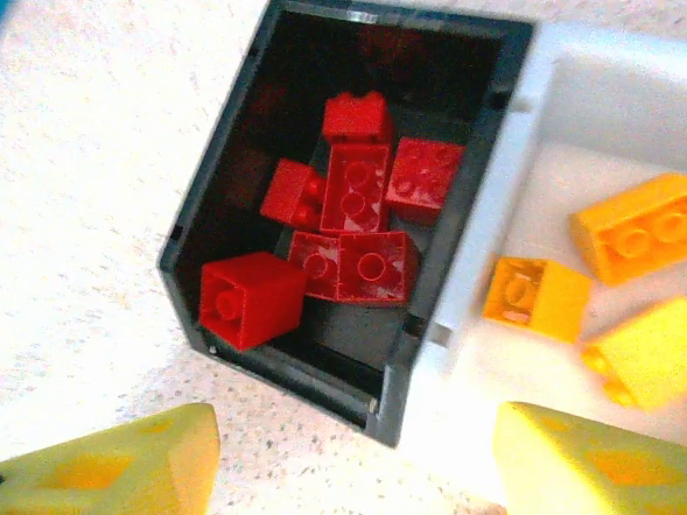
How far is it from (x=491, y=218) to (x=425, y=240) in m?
0.080

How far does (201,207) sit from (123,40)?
9.09 inches

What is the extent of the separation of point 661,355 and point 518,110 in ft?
0.362

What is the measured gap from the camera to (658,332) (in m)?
0.176

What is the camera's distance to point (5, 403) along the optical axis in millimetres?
317

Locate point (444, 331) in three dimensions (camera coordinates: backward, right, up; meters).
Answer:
(-0.159, 0.035, -0.026)

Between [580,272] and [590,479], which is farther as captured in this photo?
[580,272]

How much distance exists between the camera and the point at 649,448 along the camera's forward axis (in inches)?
2.71

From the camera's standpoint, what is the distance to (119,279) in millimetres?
306

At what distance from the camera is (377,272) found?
0.223 m

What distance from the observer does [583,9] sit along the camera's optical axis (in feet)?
0.794

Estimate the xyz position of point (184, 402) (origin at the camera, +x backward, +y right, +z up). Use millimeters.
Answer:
(-274, -95, -87)

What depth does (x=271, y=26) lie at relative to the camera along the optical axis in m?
0.206

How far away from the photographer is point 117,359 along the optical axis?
0.968 feet

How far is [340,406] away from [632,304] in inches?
5.62

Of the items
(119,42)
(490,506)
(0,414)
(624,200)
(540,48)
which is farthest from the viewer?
(119,42)

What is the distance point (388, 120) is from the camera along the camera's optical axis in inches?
9.67

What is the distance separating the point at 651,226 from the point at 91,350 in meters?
0.326

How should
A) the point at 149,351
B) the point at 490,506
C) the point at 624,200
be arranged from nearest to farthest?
the point at 624,200, the point at 490,506, the point at 149,351

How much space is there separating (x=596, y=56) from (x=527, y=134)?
0.124 ft

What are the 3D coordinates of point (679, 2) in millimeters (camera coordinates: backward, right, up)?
(-228, 170, 129)

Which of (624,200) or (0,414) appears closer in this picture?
(624,200)

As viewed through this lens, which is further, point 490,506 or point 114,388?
point 114,388
